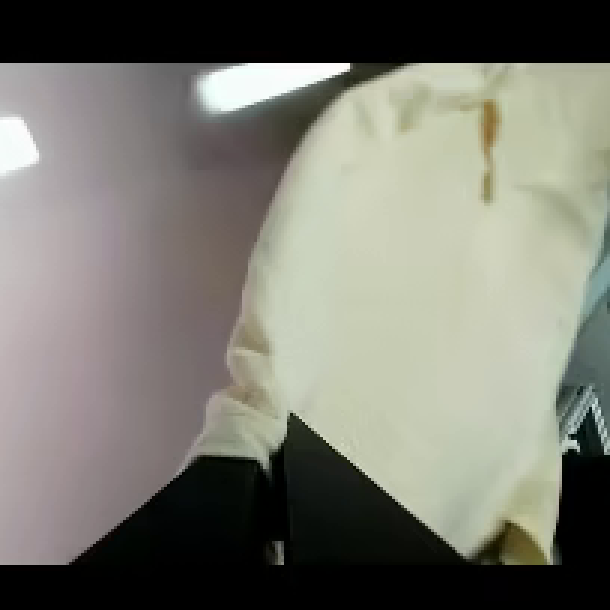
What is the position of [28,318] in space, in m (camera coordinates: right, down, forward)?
(-0.143, 0.007, 0.366)

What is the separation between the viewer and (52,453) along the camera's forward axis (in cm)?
36.3

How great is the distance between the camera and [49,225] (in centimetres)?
38.6

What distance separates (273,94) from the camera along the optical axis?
533mm

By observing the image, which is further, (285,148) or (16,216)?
(285,148)

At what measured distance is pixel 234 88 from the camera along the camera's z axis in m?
0.503

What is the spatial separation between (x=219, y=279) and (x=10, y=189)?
149 millimetres

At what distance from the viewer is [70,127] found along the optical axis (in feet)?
1.313

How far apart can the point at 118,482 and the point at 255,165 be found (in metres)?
0.241

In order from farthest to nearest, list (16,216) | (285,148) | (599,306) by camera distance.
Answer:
(599,306) > (285,148) > (16,216)

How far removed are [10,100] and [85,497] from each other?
0.215 meters

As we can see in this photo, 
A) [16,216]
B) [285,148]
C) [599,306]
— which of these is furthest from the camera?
[599,306]

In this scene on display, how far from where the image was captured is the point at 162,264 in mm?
440

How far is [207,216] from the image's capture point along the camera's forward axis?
0.472m

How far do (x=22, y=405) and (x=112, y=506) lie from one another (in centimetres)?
8.0

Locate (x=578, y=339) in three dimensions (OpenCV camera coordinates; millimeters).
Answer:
(359, 45, 960)

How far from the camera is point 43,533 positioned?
0.354 metres

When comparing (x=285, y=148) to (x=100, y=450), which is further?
(x=285, y=148)

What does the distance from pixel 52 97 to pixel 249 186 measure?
0.503ft

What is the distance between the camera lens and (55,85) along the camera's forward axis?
0.396 m

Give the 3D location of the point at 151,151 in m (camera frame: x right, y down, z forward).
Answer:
(-0.095, -0.095, 0.442)

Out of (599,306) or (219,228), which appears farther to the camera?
(599,306)

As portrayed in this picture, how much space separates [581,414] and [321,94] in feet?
1.766
